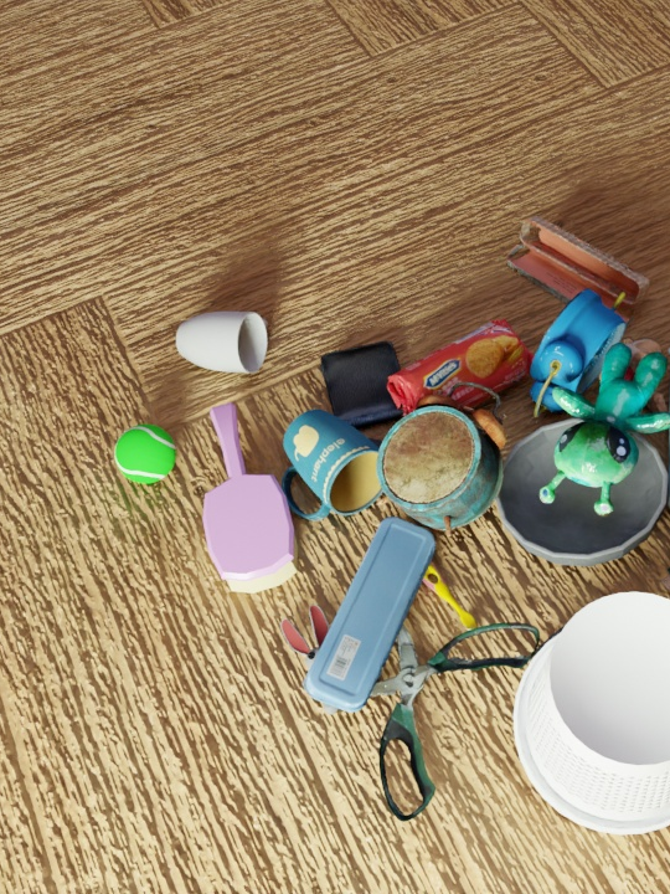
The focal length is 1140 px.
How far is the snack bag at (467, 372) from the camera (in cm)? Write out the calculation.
Edge pixels: (401, 411), (525, 345)
Actual size ≈ 15.6 cm
Size in the image = √((525 - 401)² + (411 - 345)²) = 140 px
Distance = focal length × actual size / size in the image = 1140 × 15.6 / 140 = 127.0 cm
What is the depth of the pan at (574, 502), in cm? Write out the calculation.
Edge pixels: (496, 496), (669, 496)
Actual size ≈ 18.4 cm
Size in the image = 669 - 496 = 173 px
Distance = focal length × actual size / size in the image = 1140 × 18.4 / 173 = 121.2 cm
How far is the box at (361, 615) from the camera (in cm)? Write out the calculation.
Edge pixels: (417, 524), (325, 707)
Actual size ≈ 20.1 cm
Size in the image = √((417 - 325)² + (707 - 524)²) = 205 px
Distance = focal length × actual size / size in the image = 1140 × 20.1 / 205 = 111.8 cm
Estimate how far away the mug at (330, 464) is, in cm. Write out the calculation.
Edge pixels: (318, 409), (318, 520)
Actual size ≈ 11.9 cm
Size in the image = 520 - 409 = 111 px
Distance = focal length × actual size / size in the image = 1140 × 11.9 / 111 = 122.2 cm
